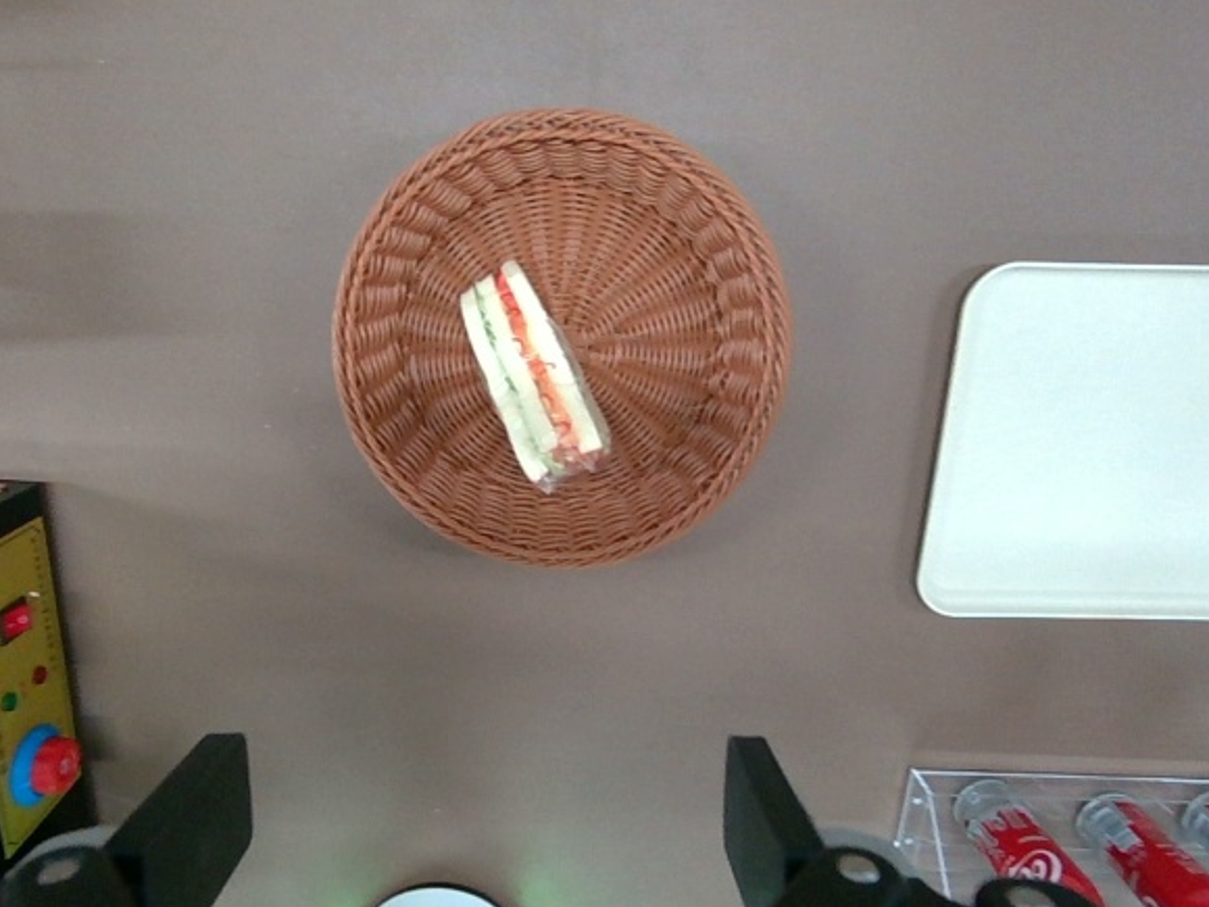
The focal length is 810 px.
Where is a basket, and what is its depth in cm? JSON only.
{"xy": [716, 457], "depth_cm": 55.2}
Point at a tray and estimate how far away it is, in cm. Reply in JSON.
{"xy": [1080, 447], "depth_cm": 58.9}
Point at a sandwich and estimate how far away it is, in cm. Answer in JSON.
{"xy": [536, 376], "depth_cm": 48.6}
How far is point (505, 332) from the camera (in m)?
0.506
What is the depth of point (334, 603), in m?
0.635
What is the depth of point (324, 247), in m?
0.551
